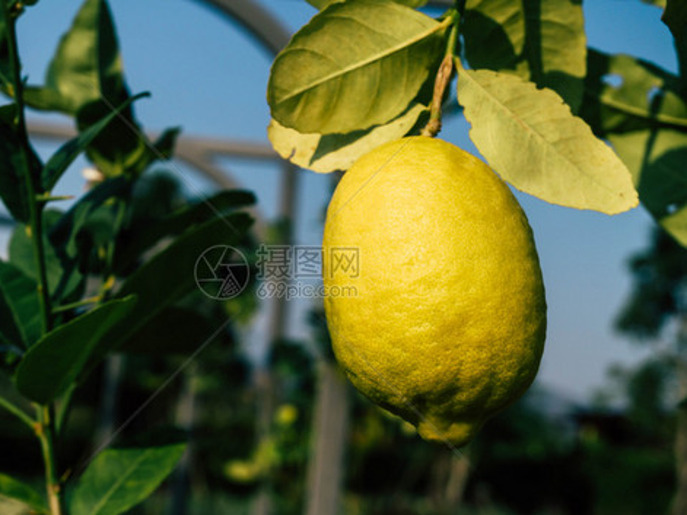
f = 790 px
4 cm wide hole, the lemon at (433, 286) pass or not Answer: no
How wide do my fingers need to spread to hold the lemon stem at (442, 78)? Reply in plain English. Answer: The real-world width of the lemon stem at (442, 78) is close to 0.4 cm.
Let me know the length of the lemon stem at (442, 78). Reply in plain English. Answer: Taking its longest dimension, the lemon stem at (442, 78) measures about 4.1 cm.
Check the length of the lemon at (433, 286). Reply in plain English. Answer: Lengthwise, the lemon at (433, 286) comes in at around 9.3 cm.
